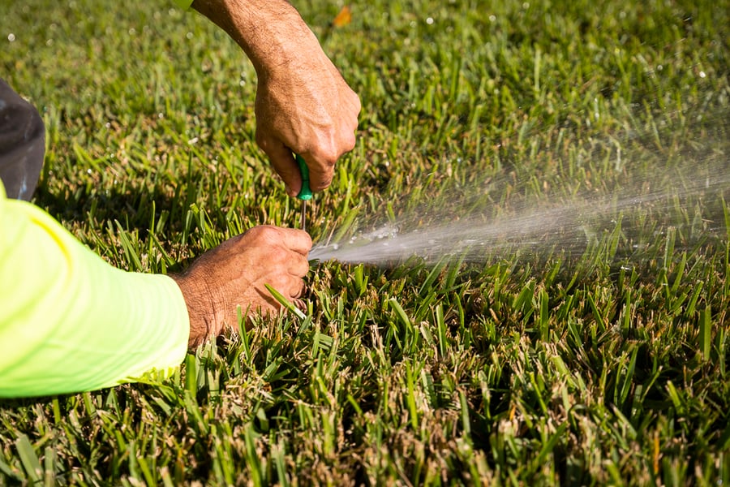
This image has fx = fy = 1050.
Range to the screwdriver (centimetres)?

101.0 cm

